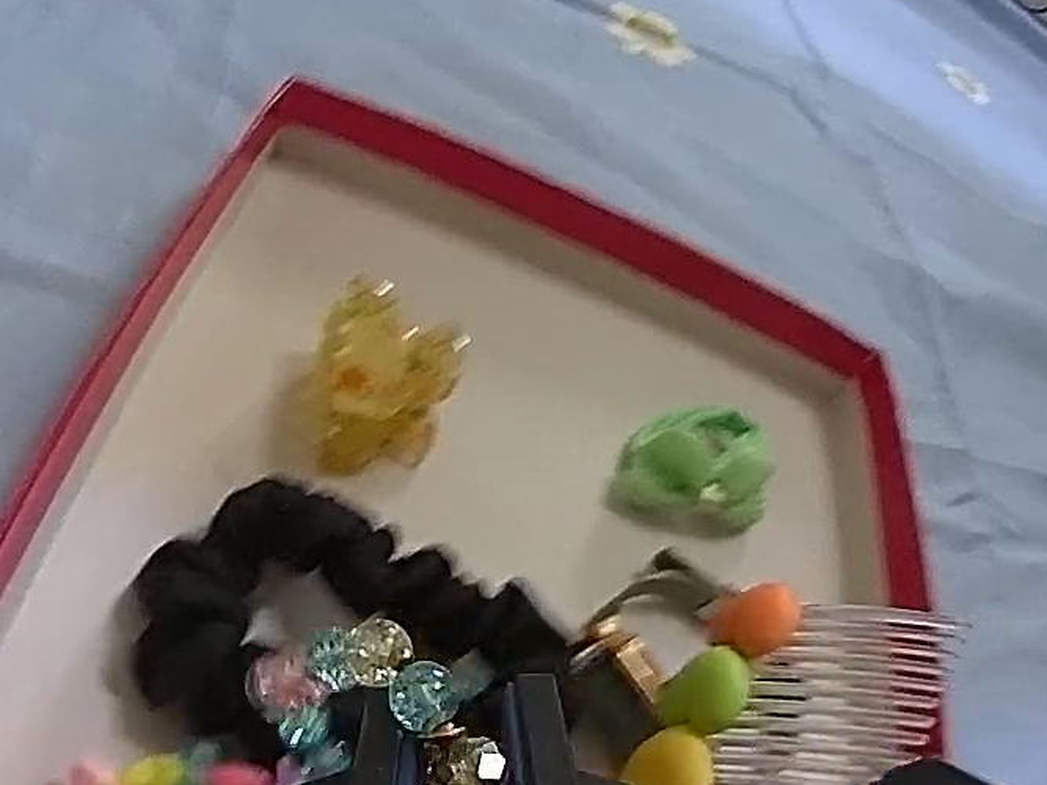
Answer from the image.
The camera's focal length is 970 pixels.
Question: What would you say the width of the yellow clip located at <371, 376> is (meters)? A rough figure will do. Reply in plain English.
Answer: The real width of the yellow clip located at <371, 376> is roughly 0.03 m.

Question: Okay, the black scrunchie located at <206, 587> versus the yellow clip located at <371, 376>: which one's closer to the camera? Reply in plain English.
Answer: Comparing the black scrunchie located at <206, 587> with the yellow clip located at <371, 376>, the nearer to the camera is the black scrunchie.

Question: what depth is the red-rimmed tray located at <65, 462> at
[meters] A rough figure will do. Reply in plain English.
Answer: The red-rimmed tray located at <65, 462> appears at a camera distance of 0.18 m.

